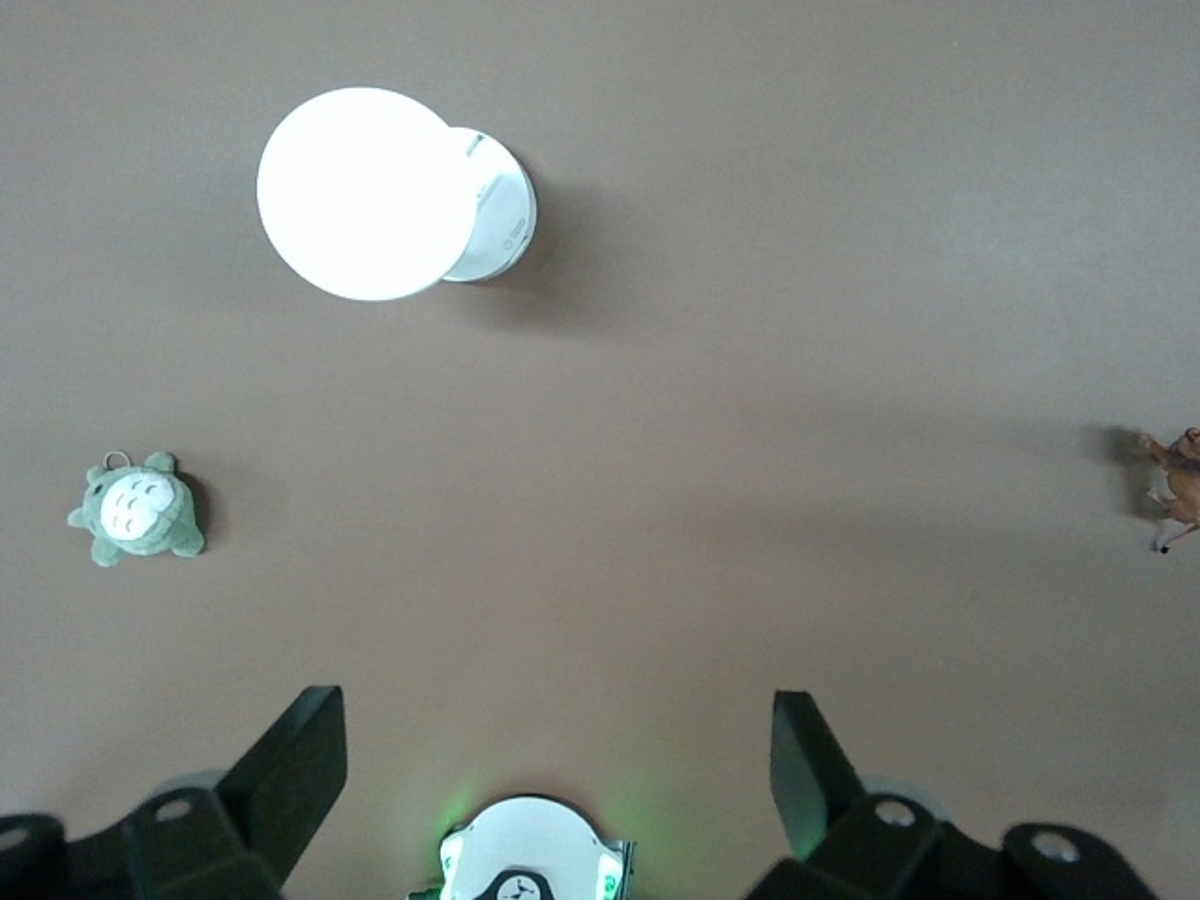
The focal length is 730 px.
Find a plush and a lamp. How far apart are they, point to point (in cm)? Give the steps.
Plush: pixel (139, 510), depth: about 62.0 cm
Lamp: pixel (385, 201), depth: about 39.3 cm
Difference in the image plane: about 33.6 cm
Depth difference = 62.0 - 39.3 = 22.7 cm
Distance = sqrt(difference in the image plane^2 + depth difference^2) = sqrt(33.6^2 + 22.7^2) = 40.5 cm
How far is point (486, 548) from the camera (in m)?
0.68
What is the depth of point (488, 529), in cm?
67.0
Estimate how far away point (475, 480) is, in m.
0.66
